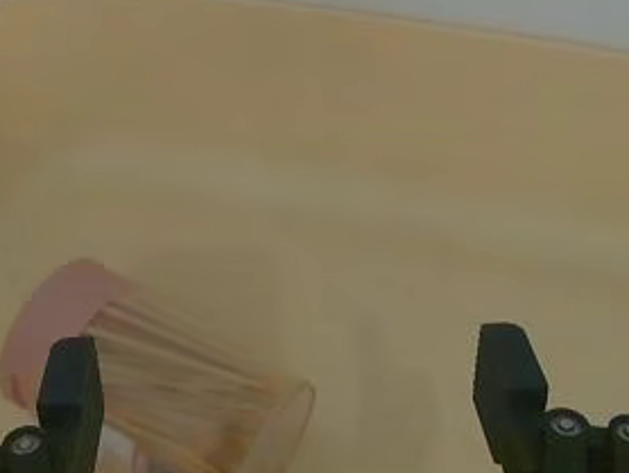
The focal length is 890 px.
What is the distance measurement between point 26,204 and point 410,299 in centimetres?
14.7

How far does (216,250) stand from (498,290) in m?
0.101

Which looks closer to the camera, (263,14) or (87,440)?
(87,440)

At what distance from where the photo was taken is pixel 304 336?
0.305 metres

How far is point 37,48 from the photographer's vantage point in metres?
0.305

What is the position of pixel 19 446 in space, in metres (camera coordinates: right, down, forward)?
(-0.049, 0.035, 0.147)

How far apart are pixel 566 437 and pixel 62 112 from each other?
0.239 m

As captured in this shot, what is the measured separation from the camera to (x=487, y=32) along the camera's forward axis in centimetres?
28.6

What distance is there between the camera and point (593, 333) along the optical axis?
30.6 cm

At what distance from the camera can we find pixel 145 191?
33.7 centimetres

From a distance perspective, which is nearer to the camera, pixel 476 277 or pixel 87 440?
pixel 87 440

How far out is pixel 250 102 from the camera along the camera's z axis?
0.322 m

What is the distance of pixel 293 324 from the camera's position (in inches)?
12.11

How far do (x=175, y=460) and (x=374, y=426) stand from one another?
0.067 metres

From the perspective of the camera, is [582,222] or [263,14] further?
[582,222]

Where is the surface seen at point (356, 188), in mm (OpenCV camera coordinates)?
(15, -18, 334)

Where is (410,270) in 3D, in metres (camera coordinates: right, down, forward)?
(0.033, 0.012, 0.318)

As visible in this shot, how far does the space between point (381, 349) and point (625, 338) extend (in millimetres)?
82

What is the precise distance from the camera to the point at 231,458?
0.249 meters

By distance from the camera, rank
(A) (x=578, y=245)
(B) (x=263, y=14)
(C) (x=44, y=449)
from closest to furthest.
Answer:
(C) (x=44, y=449) < (B) (x=263, y=14) < (A) (x=578, y=245)

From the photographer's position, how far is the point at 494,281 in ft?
1.032

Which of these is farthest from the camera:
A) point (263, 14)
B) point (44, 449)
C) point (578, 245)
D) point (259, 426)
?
point (578, 245)

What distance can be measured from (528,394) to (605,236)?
0.179 meters
